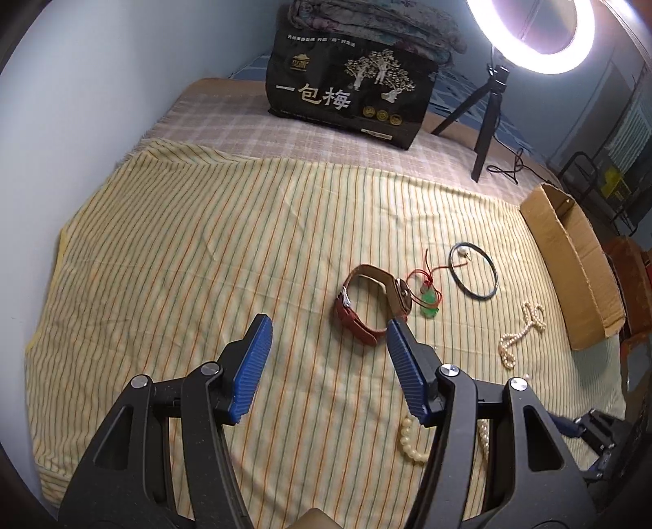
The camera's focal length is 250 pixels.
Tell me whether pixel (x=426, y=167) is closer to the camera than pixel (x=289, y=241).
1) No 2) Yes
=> 1) No
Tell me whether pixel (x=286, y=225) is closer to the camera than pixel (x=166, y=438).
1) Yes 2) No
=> 2) No
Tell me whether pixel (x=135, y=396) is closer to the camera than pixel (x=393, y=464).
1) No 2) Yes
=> 2) Yes
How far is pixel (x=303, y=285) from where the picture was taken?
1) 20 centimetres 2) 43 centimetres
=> 1) 20 centimetres
